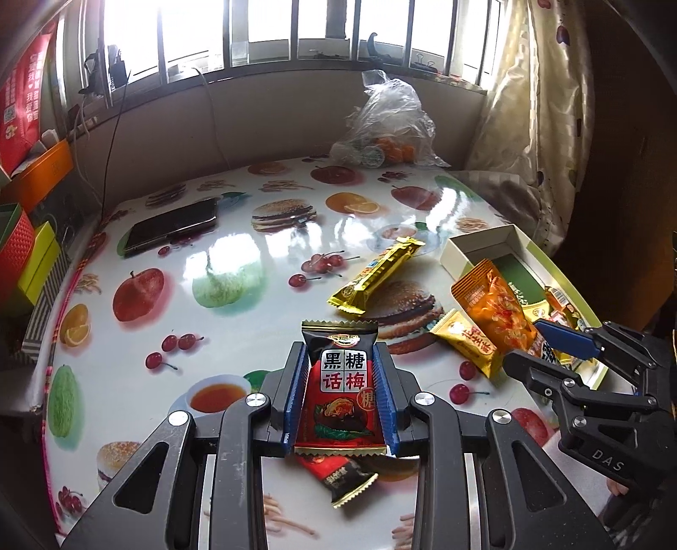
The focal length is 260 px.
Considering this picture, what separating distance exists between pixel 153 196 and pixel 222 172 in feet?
0.519

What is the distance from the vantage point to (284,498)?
13.9cm

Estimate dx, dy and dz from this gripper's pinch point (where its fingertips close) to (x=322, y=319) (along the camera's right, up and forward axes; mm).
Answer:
(-13, 2, 115)

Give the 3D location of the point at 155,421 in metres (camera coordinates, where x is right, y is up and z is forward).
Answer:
(-0.158, -0.119, 0.163)

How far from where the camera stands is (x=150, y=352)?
0.206 meters

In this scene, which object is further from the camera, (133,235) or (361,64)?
(361,64)

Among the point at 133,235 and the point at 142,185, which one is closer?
the point at 133,235

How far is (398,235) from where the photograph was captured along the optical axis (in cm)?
33.7

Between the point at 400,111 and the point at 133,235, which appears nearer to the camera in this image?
the point at 133,235

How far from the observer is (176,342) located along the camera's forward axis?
218mm

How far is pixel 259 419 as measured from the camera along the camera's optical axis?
0.073 meters

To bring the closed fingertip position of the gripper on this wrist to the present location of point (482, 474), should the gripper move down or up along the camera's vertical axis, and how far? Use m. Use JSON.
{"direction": "down", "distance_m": 0.024}

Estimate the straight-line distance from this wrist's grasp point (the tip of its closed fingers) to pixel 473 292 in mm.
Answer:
98

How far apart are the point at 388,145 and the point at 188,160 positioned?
0.423 metres

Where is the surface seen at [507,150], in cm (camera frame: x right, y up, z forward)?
(52.5, 41.1, 59.4)

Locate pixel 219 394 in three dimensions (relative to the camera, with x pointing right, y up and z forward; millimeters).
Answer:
(-99, -92, 190)

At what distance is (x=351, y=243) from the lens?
322 millimetres

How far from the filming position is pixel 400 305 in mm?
260

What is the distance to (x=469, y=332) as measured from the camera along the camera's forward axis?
21.4 cm

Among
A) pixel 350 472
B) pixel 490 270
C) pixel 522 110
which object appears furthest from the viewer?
pixel 522 110

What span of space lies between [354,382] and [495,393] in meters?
0.175

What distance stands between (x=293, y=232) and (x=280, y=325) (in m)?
0.141

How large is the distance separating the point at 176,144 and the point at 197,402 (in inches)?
19.99

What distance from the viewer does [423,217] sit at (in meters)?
0.372

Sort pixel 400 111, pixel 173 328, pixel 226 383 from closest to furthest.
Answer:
pixel 226 383 → pixel 173 328 → pixel 400 111

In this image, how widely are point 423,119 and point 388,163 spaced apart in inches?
4.83

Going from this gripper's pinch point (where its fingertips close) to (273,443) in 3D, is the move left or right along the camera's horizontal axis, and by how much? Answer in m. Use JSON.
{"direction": "left", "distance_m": 0.019}
